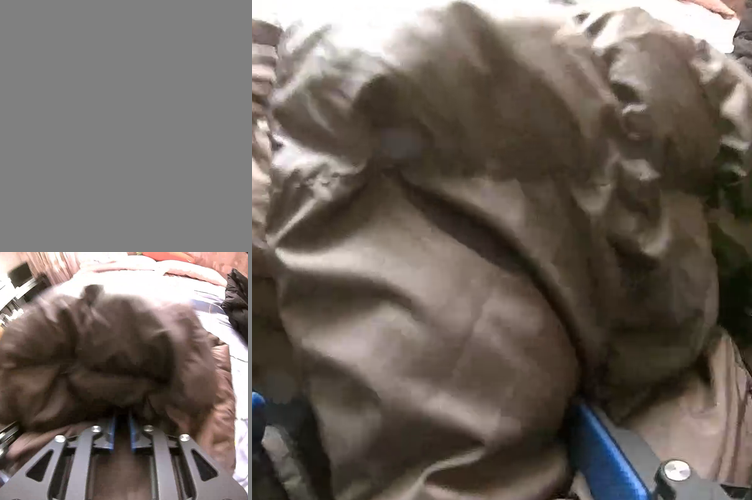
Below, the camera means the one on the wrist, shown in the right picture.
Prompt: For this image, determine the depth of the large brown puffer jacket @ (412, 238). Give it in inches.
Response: 3.4 in

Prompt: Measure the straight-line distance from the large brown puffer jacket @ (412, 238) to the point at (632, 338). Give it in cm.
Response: 6.9 cm

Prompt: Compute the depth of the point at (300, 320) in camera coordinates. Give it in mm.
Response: 82 mm

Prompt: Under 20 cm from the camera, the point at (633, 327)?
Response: yep

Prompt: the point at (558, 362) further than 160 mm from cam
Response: nope

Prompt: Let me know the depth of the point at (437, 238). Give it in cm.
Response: 8.9 cm

